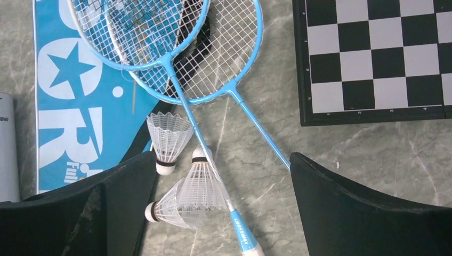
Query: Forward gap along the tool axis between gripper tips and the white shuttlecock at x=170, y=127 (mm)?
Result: 104 mm more.
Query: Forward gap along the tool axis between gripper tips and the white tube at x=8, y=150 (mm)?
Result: 112 mm more.
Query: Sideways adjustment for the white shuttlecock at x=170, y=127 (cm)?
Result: It comes to 7 cm to the left.
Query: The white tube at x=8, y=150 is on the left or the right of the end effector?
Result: Left.
